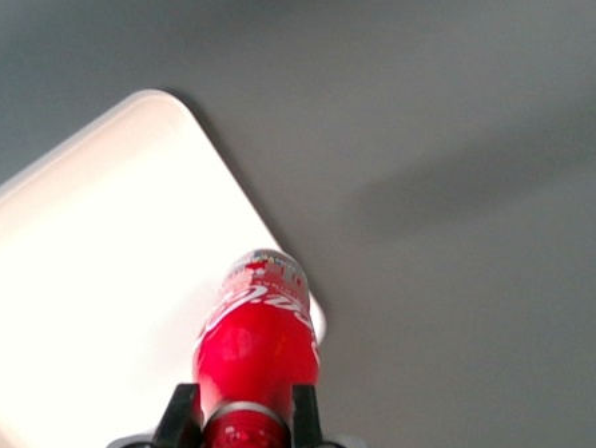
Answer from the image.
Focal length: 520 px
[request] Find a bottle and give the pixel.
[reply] [253, 343]
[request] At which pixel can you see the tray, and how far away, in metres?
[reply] [63, 302], 0.456 meters
